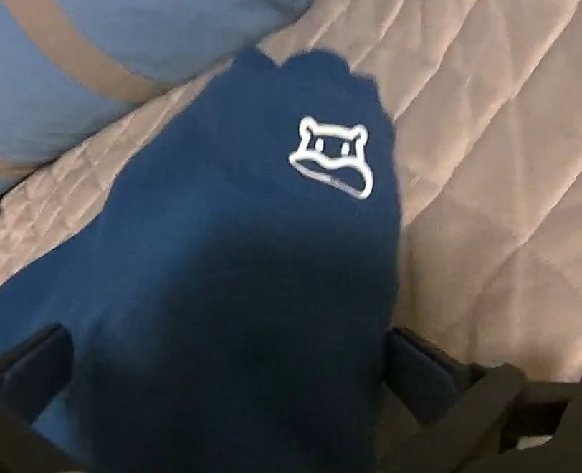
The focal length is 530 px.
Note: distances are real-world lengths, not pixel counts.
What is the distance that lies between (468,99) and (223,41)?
18.9 centimetres

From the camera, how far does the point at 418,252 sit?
188 mm

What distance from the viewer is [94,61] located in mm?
356

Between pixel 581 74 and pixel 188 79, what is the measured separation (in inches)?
11.07

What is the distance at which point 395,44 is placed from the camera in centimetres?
24.0

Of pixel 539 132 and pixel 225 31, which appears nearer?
pixel 539 132

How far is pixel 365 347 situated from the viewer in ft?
0.440

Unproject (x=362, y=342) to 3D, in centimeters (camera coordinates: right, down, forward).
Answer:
(1.8, 2.7, 13.5)

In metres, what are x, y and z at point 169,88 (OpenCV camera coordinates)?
(-0.091, -0.112, 0.387)

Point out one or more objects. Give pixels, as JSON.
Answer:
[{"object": "sweatshirt", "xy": [230, 265]}]

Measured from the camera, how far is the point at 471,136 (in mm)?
192

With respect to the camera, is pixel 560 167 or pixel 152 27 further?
pixel 152 27

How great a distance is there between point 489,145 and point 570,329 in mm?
75

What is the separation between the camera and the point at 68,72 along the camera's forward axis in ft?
1.210

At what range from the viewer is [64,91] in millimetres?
387

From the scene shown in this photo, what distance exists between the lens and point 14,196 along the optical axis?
1.770 feet

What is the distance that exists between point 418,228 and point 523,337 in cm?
5.9

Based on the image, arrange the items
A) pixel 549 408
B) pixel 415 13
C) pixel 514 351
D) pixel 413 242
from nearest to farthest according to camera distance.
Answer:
pixel 549 408 → pixel 514 351 → pixel 413 242 → pixel 415 13
